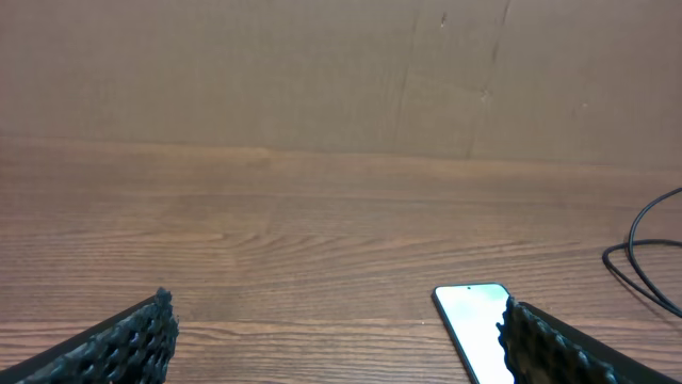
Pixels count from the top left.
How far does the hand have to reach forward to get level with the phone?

approx. 17.5 cm

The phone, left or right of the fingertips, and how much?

12.3 cm right

